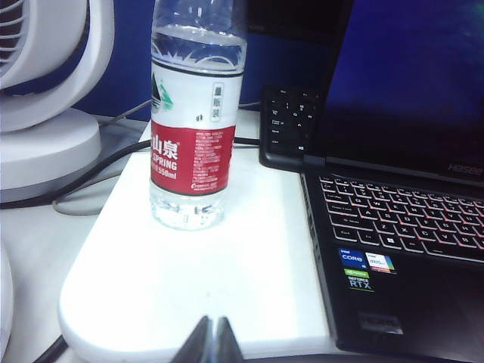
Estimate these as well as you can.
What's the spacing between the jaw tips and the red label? 158 mm in a straight line.
